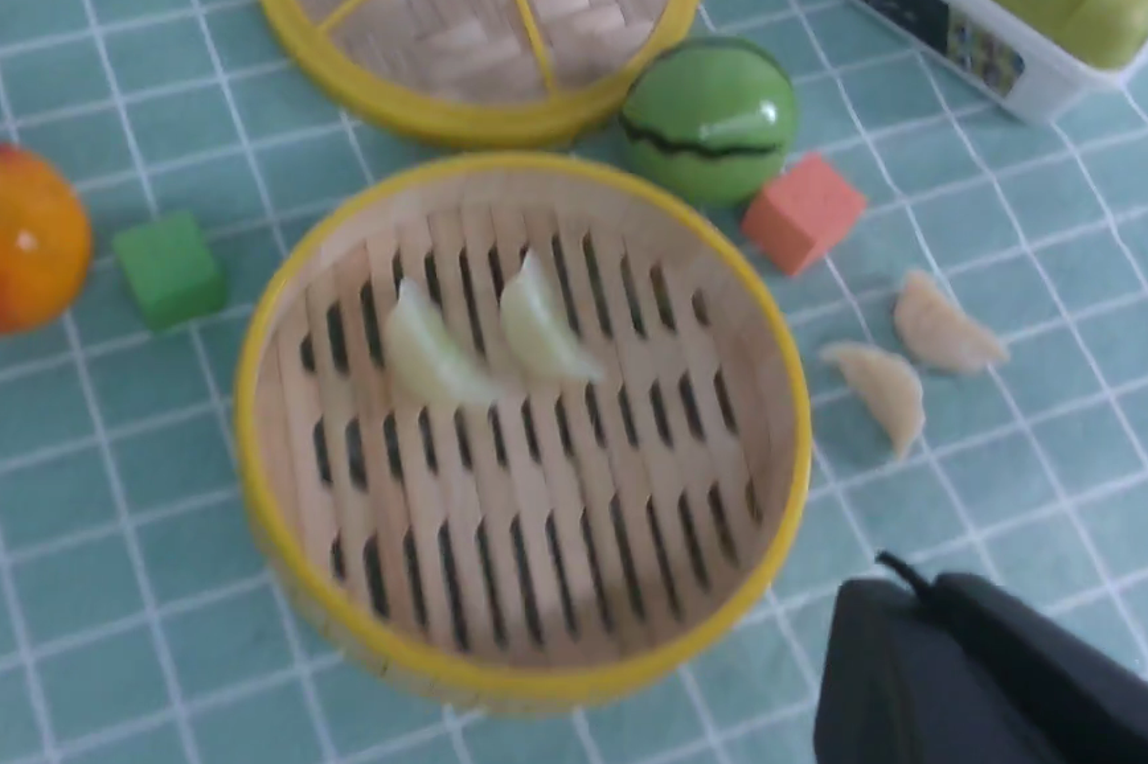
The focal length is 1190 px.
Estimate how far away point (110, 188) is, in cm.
53.1
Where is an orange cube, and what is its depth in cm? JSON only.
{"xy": [807, 205], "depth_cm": 51.8}
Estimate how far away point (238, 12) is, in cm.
57.0
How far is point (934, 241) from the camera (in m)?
0.558
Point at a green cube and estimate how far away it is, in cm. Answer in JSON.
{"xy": [179, 284], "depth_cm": 48.3}
